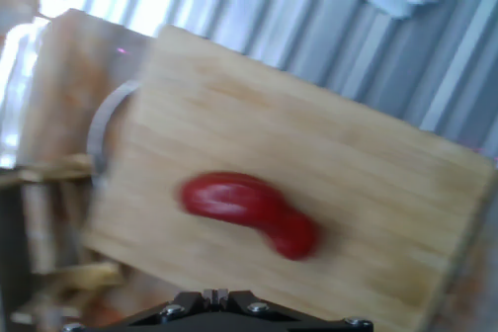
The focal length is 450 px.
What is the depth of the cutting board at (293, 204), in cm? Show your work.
Real size ≈ 33.6 cm
Edges: (123, 134), (449, 270)
Size in pixels = √((449 − 123)² + (270 − 134)²) = 353 px
Distance from the camera = focal length × real size / size in pixels = 450 × 33.6 / 353 = 42.8 cm
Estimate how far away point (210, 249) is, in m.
0.44
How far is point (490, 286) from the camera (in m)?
0.44
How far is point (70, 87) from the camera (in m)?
0.45
